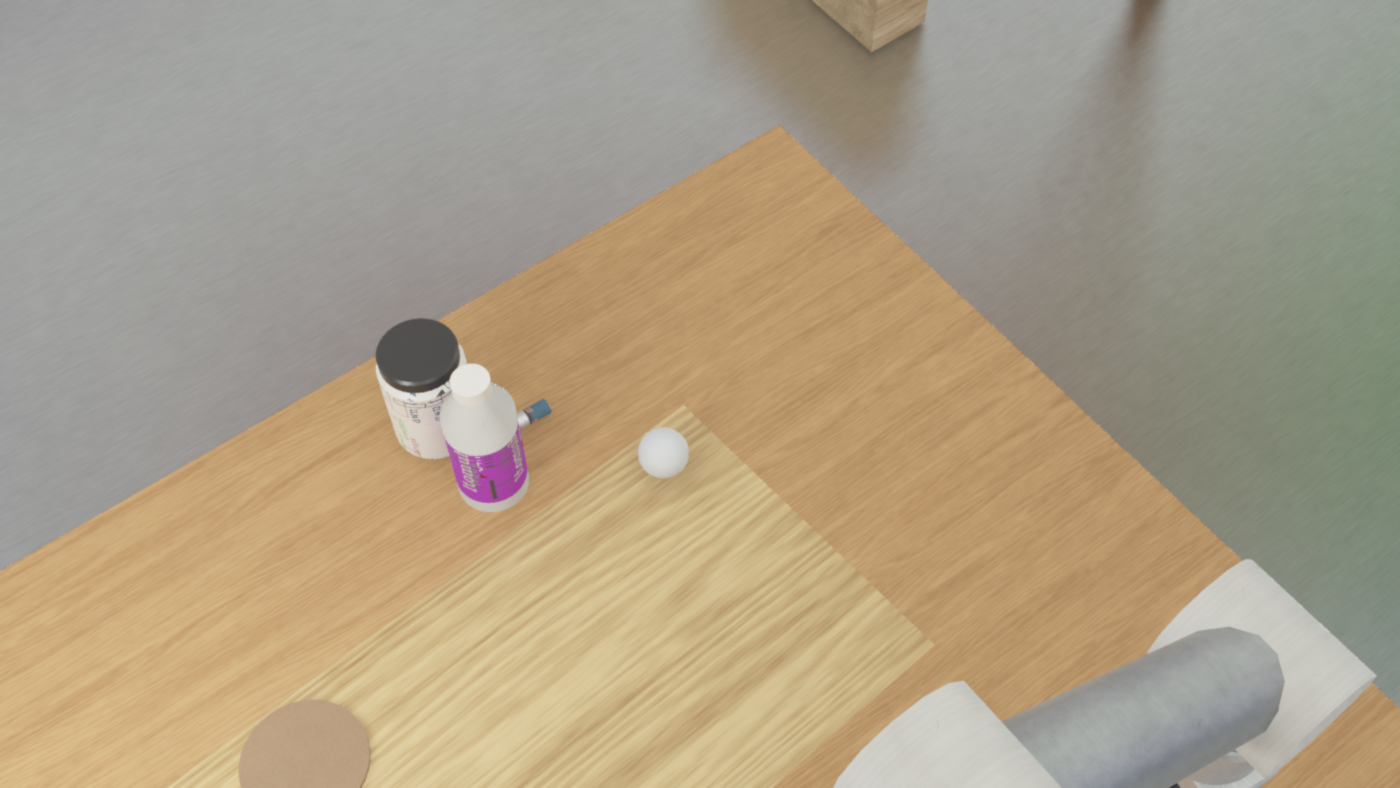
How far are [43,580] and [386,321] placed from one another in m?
1.195

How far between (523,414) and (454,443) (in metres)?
0.124

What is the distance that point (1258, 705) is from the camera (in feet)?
2.297

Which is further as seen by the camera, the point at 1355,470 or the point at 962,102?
the point at 962,102

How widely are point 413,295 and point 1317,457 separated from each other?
4.559 feet

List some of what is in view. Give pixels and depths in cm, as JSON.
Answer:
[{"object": "ball", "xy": [663, 452], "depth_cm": 125.8}, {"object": "jar", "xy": [418, 381], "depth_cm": 120.8}]

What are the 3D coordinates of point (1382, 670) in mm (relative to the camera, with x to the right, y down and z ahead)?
(918, 372, 2076)

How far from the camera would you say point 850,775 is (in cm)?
59.0

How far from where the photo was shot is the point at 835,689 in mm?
1186

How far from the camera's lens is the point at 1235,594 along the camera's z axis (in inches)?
29.04

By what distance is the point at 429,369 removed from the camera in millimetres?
1214

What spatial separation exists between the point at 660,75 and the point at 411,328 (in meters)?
1.553

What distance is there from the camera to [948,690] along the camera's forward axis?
0.598 m

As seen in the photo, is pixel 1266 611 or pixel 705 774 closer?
pixel 1266 611

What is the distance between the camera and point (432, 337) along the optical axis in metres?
1.231

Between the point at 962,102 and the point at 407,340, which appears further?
the point at 962,102

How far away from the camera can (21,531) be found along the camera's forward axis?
2.207 meters

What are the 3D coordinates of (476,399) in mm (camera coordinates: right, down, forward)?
(-168, 4, 1160)
